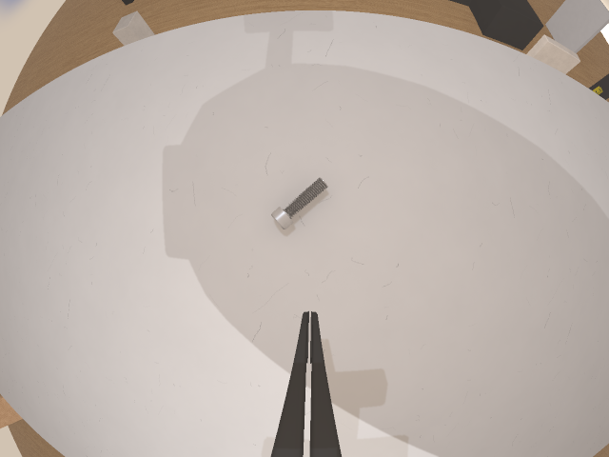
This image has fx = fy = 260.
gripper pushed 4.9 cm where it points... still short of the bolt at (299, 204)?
yes

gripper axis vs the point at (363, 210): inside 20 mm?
no

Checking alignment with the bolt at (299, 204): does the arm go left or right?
Going by the photo, left.

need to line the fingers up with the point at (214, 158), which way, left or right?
The point at (214, 158)? left.

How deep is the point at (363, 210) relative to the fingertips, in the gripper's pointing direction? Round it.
5 in or so.

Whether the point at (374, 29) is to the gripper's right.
yes

